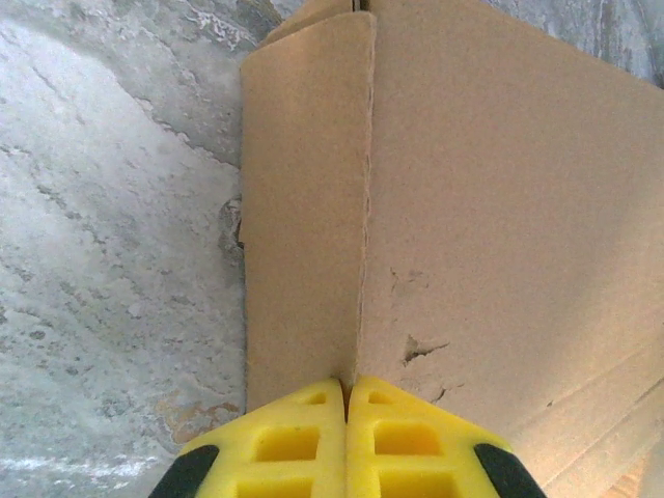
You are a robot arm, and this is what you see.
point (249, 212) distance from viewpoint (cm): 11.2
depth at point (10, 245) (cm): 8.7
estimated depth of point (50, 458) (cm): 9.8
range delta point (219, 392) minus point (103, 336) (cm): 2.4
point (67, 292) z-depth (cm): 9.5
camera-to-point (525, 149) distance (cm): 10.6
